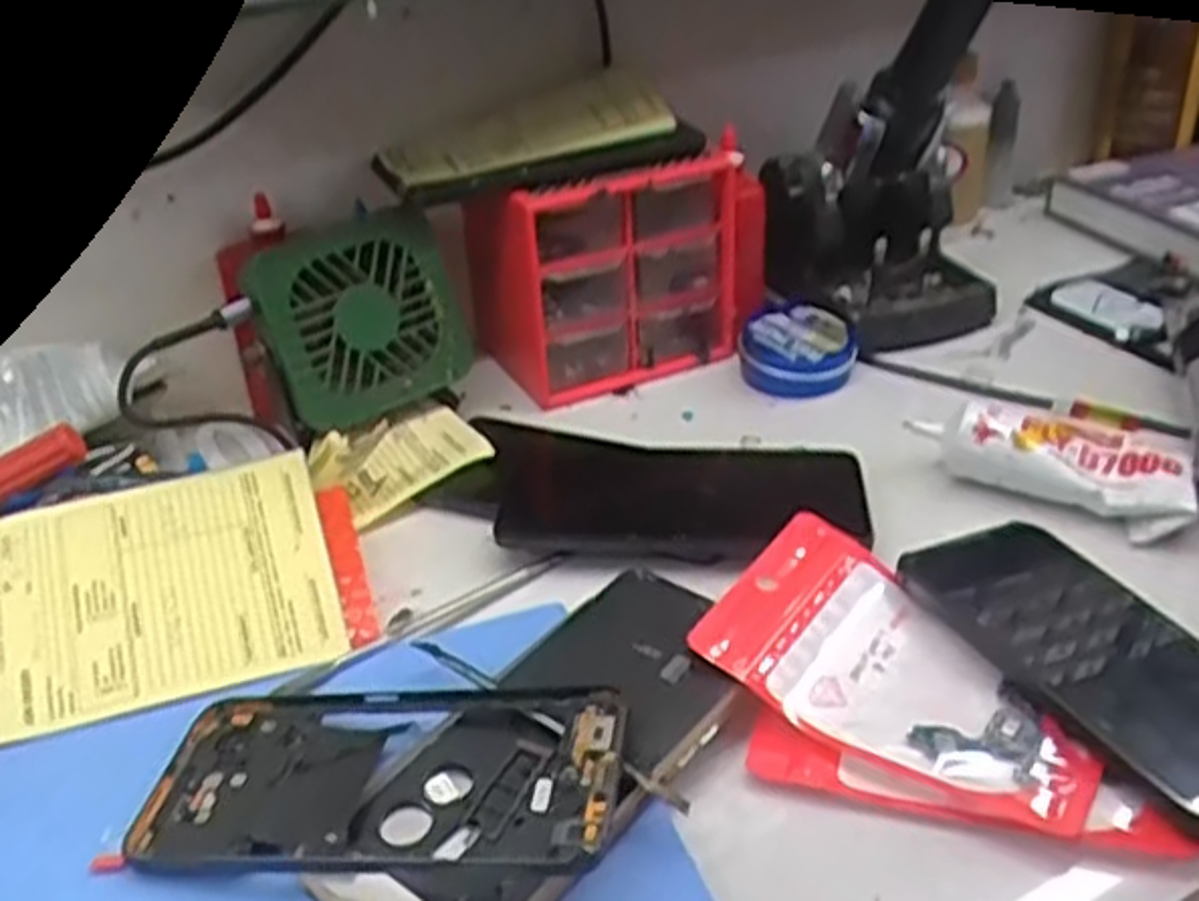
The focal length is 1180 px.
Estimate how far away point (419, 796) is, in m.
0.405
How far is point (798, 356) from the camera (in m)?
0.655
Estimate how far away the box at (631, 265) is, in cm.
70.0
